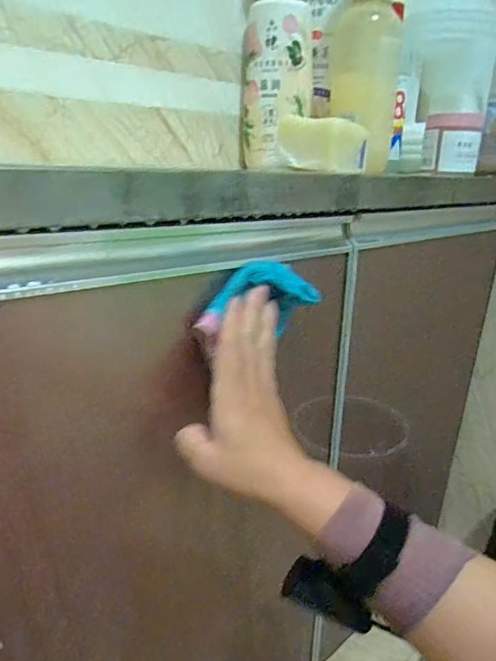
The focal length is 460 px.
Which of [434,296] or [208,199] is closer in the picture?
[208,199]

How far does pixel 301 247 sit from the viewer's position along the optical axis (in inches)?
18.69

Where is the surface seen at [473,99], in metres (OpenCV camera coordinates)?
(0.318, -0.318, 0.663)

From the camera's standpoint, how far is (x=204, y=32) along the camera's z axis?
521 mm

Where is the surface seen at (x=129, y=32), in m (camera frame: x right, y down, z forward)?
(-0.106, -0.270, 0.474)

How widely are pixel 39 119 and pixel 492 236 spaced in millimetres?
630

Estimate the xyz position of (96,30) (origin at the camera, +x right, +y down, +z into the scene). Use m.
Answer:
(-0.131, -0.261, 0.458)

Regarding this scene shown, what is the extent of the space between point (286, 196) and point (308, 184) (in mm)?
23

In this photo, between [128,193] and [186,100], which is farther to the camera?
[186,100]

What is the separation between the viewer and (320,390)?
534 mm

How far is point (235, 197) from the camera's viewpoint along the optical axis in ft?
1.160

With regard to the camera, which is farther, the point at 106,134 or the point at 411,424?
the point at 411,424

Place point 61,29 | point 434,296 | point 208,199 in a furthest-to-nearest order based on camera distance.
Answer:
point 434,296 → point 61,29 → point 208,199

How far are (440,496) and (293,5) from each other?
82.2 centimetres

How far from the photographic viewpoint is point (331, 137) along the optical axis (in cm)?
43.6

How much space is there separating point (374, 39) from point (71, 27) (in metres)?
0.271

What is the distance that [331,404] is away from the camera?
1.740ft

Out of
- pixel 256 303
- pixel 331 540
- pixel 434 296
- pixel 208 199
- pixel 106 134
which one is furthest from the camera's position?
pixel 434 296

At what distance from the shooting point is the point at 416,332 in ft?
2.891

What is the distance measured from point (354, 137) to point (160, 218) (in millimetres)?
225

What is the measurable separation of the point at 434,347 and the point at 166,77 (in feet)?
2.025

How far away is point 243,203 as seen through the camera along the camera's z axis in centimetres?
35.9

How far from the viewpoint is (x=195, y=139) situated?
0.544m
